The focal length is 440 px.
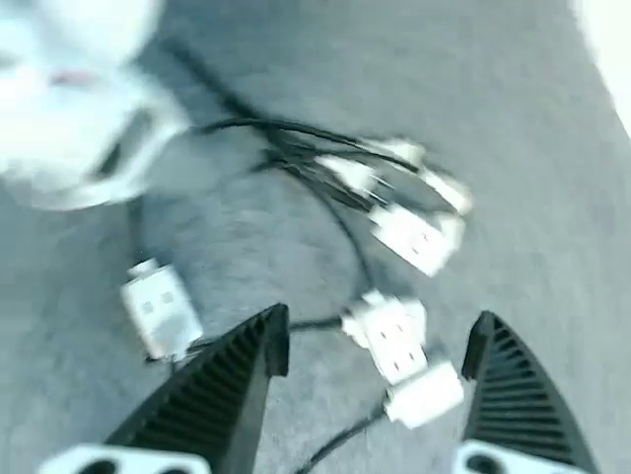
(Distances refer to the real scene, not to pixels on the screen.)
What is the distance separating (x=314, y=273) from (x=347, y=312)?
3.8cm

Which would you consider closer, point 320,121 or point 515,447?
point 515,447

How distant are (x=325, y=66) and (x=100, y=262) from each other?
0.20 m

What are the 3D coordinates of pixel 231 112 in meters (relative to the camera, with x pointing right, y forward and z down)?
(-0.067, 0.306, -0.086)

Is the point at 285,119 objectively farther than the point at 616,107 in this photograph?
No

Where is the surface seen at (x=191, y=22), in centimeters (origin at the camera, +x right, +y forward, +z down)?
(-9.3, 30.2, -14.6)

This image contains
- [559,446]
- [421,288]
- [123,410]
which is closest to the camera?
[559,446]

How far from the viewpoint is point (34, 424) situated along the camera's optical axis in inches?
10.46

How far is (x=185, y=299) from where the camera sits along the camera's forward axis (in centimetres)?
27.9

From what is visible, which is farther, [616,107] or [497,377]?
[616,107]

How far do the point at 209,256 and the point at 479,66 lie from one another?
25.9 centimetres

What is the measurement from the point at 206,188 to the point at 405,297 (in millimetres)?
164

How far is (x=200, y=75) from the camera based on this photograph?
0.30 metres

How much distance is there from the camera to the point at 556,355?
363 mm

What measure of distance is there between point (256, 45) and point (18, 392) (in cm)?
26.8

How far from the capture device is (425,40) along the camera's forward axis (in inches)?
13.70

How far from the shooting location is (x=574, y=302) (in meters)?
0.37

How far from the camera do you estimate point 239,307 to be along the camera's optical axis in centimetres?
30.1

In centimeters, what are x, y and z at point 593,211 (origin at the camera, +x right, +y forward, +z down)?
(22.6, 38.1, -2.2)

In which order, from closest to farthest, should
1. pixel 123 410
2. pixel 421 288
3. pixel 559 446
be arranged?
1. pixel 559 446
2. pixel 123 410
3. pixel 421 288

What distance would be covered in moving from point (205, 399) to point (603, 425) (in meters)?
0.40

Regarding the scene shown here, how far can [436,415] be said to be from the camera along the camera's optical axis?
334 millimetres

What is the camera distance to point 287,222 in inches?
12.30
